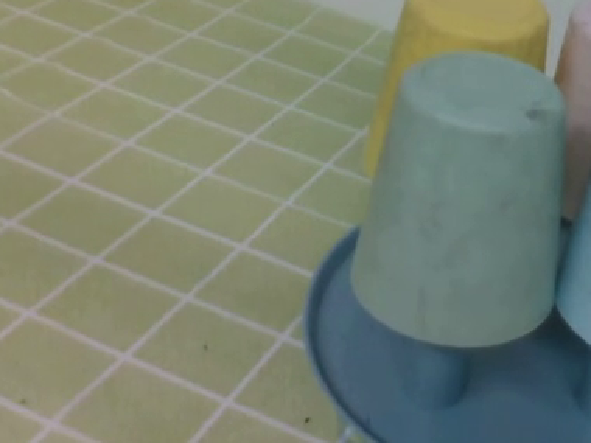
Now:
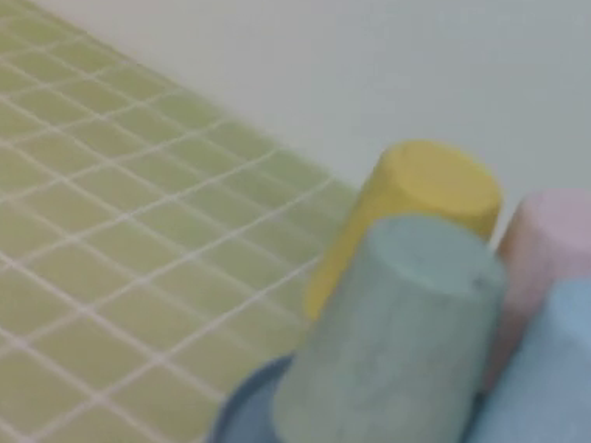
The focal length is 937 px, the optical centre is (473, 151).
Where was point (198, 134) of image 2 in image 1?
[230, 10]
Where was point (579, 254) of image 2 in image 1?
out of view
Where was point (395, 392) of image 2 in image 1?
[471, 245]
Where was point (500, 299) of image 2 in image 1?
[562, 125]
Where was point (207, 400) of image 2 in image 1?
[298, 279]
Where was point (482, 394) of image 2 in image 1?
[567, 225]
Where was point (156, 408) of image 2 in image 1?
[246, 297]
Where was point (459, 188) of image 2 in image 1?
[498, 11]
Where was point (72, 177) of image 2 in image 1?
[113, 83]
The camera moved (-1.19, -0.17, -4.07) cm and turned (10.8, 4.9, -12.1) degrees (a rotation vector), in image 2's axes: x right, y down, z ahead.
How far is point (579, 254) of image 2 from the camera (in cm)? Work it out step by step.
In image 1: out of view, so can't triangulate
Depth by eye ≈ 39.9 cm
